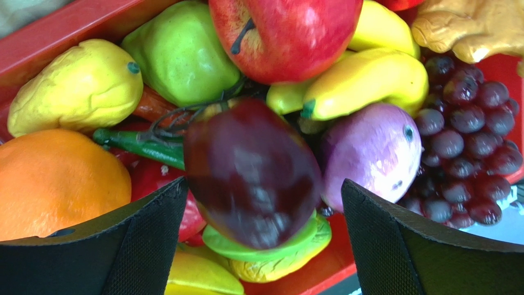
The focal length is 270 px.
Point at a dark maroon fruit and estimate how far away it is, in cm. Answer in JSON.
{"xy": [252, 178], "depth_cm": 12.5}
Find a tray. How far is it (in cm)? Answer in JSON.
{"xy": [62, 28], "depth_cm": 13.6}
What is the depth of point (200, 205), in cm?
14.4
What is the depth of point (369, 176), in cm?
15.6
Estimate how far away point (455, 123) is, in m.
0.194
